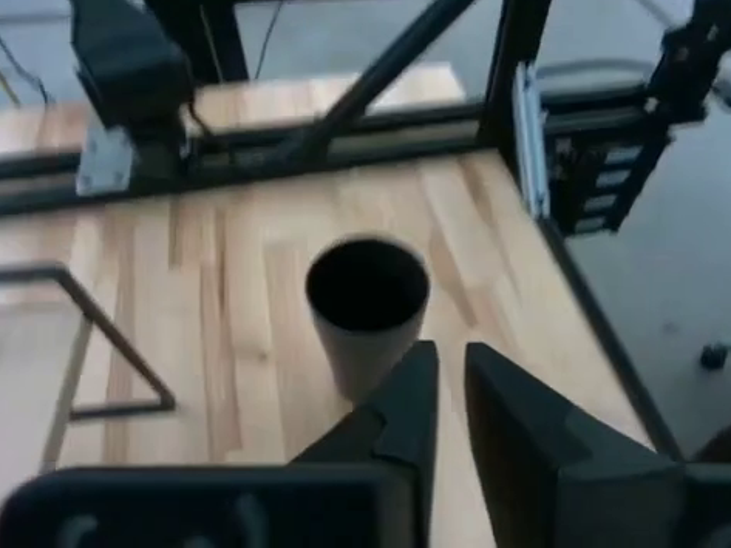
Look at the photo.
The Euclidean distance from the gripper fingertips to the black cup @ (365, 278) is 24 centimetres.
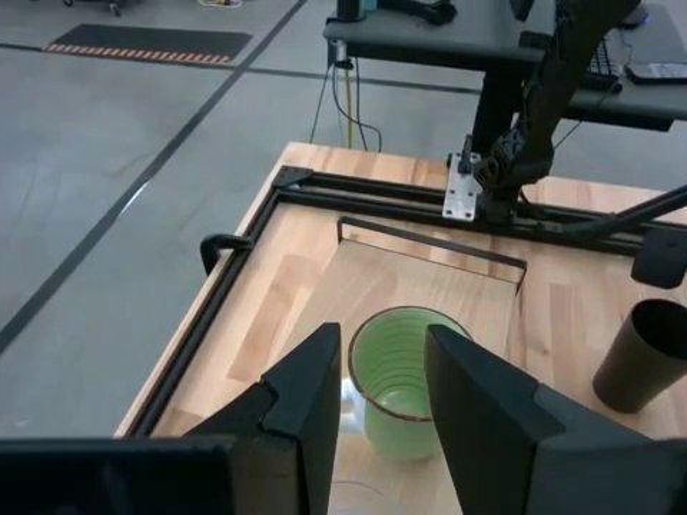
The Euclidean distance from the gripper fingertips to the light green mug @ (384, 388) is 27 centimetres.
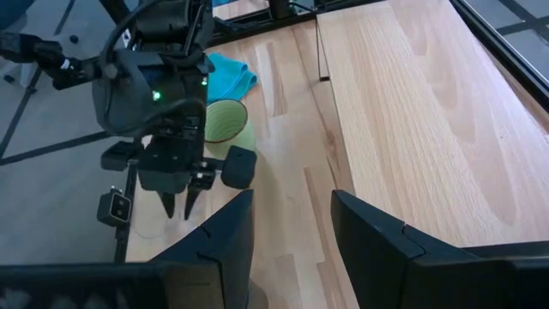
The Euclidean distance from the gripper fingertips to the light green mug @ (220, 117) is 38 centimetres.
